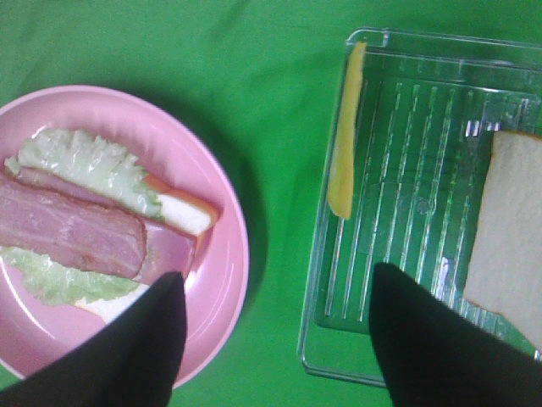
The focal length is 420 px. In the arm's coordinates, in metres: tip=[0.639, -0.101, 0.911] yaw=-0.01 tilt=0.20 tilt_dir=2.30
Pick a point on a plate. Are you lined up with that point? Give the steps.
Plate: pixel (40, 332)
Spot straight below the gripper: (299, 181)
Offset right in the picture ≈ -0.184 m
Offset up in the picture ≈ -0.114 m
Picture right, in the arm's axes = (cos(yaw), sin(yaw)) = (cos(-0.01), sin(-0.01)) = (1.000, -0.010)
Picture up, in the arm's axes = (-sin(yaw), cos(yaw)) = (0.010, 1.000)
Move = offset right × picture right + offset up × picture up = -0.184 × (1.000, -0.010) + (-0.114) × (0.010, 1.000) = (-0.185, -0.112) m
New position = tip + move = (0.639, -0.101) + (-0.185, -0.112) = (0.454, -0.213) m
Distance to move = √((-0.185)² + (-0.112)²) = 0.216 m
Lined up (within 0.02 m)? 0.216 ≥ 0.02, so no
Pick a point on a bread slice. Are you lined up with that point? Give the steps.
Bread slice: pixel (505, 266)
Spot straight below the gripper: (299, 181)
Offset right in the picture ≈ 0.115 m
Offset up in the picture ≈ -0.034 m
Picture right, in the arm's axes = (cos(yaw), sin(yaw)) = (cos(-0.01), sin(-0.01)) = (1.000, -0.010)
Picture up, in the arm's axes = (-sin(yaw), cos(yaw)) = (0.010, 1.000)
Move = offset right × picture right + offset up × picture up = 0.115 × (1.000, -0.010) + (-0.034) × (0.010, 1.000) = (0.115, -0.035) m
New position = tip + move = (0.639, -0.101) + (0.115, -0.035) = (0.754, -0.136) m
Distance to move = √(0.115² + (-0.035)²) = 0.120 m
Lined up (within 0.02 m)? 0.120 ≥ 0.02, so no
